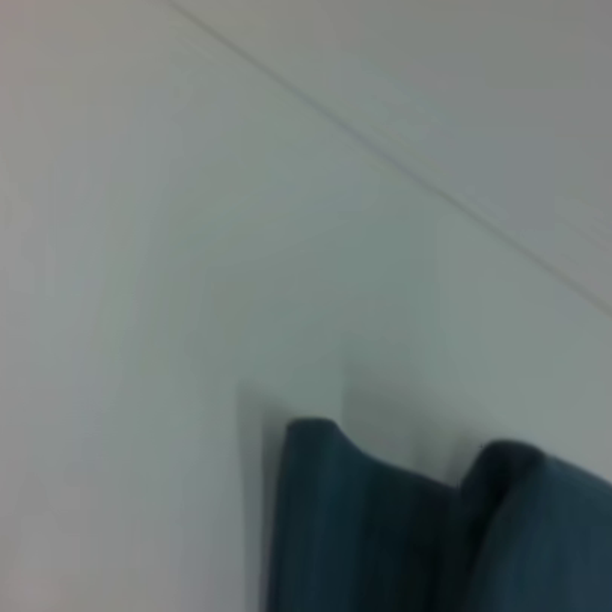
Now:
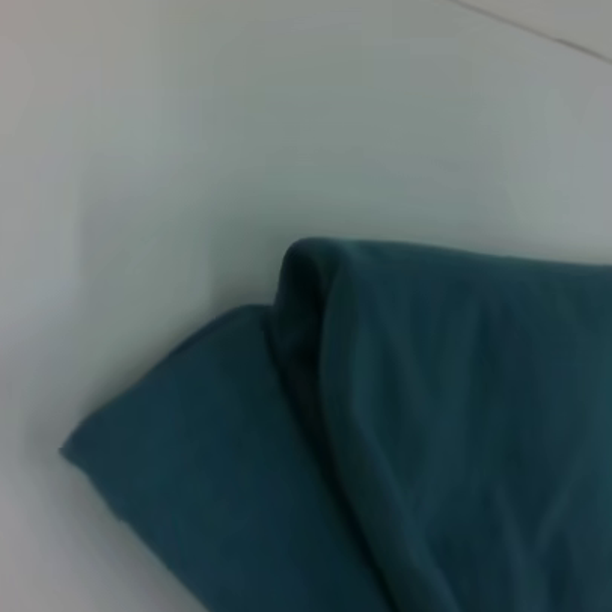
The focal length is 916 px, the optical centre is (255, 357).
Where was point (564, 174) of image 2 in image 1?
out of view
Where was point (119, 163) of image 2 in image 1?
[366, 371]
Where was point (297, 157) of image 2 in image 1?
[486, 397]
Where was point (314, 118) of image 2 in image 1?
[499, 368]
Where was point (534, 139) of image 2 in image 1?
out of view
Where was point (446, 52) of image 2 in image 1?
[592, 337]
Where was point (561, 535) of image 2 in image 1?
out of view
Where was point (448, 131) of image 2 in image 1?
[592, 402]
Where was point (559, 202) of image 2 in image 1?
out of view
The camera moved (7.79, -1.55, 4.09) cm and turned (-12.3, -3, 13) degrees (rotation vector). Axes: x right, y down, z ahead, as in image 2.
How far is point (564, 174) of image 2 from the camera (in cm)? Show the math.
In image 1: out of view, so can't triangulate
Depth ≈ 32.6 cm
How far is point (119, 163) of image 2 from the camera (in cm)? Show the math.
In image 1: (366, 371)
Lens distortion: small
With the camera's turn undone = (366, 371) rotated by (12.3, 3, -13) degrees = (396, 141)
Disparity in x = 396 − 119 = 277 px
Pixels from centre = 396 − 255 = 141 px
Depth = (focal length × move right − pixels from centre × move ahead) / disparity = (916 × 7.79 − 141 × 4.09) / 277 = (7135.64 − 576.69) / 277 = 6558.95 / 277 = 23.7 cm
